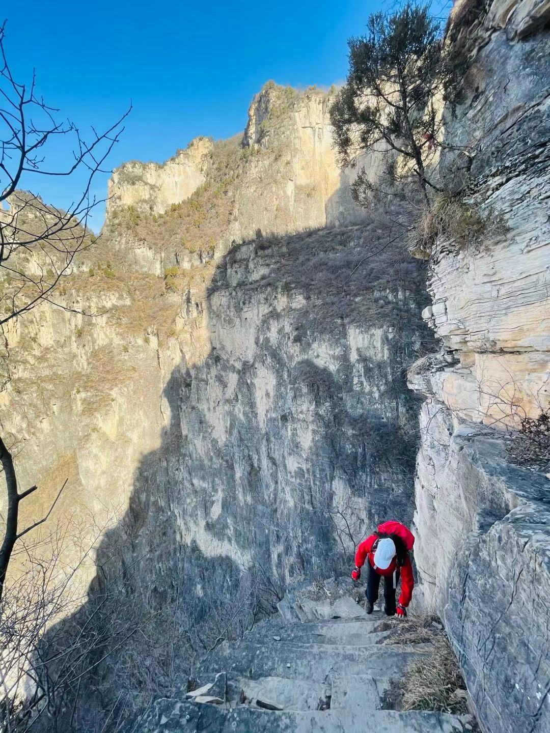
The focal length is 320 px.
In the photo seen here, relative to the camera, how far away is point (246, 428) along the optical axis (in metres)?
15.8

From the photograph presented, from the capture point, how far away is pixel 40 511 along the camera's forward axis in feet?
54.0

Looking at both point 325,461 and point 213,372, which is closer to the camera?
point 325,461

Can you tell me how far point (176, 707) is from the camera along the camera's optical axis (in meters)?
2.92

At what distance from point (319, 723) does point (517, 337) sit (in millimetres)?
4004

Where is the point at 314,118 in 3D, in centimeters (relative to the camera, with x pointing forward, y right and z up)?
(2003, 252, 1560)

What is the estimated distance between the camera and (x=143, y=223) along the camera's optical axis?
73.9ft

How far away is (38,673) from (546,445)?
5597mm

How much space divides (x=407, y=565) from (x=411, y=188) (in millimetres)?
7308

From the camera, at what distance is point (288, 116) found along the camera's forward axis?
19.8m

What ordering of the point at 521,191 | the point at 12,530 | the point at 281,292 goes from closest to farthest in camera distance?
the point at 12,530 → the point at 521,191 → the point at 281,292

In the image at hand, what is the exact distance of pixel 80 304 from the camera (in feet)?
63.6

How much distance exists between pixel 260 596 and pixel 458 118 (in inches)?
645

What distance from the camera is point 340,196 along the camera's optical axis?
810 inches

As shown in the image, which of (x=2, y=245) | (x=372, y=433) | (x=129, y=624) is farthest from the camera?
(x=372, y=433)

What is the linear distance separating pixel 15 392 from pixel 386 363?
18886 mm

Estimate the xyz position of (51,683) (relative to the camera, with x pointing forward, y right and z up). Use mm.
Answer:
(4438, -3114, -4421)

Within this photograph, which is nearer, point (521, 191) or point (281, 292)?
point (521, 191)

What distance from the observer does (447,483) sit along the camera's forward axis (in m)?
4.03

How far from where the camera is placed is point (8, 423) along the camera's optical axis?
1677 centimetres

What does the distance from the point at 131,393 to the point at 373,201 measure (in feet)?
56.1

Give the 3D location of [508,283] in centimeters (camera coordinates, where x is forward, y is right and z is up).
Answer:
(351, 257, 91)

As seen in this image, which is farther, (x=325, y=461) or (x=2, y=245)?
(x=325, y=461)
